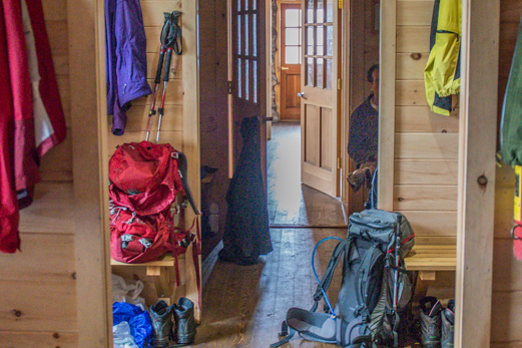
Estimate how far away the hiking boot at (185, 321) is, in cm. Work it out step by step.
Edge pixels: (183, 297), (187, 344)
True span: about 23.6 cm
Apparent span = sqrt((187 - 183)^2 + (344 - 297)^2) = 47 px
Focal length: about 720 px
Depth = focal length * true span / apparent span = 720 * 23.6 / 47 = 361.5 cm
